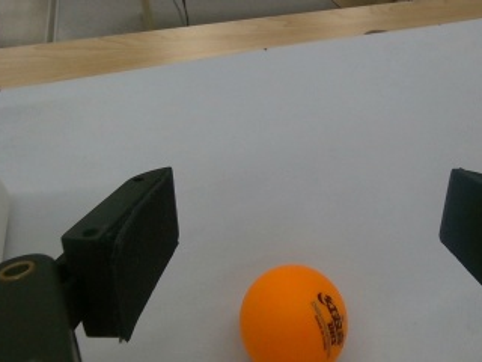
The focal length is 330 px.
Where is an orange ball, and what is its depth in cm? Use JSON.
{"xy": [294, 325], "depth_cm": 10.7}
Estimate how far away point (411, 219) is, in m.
0.182
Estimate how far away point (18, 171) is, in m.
0.185
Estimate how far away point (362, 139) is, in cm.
22.2
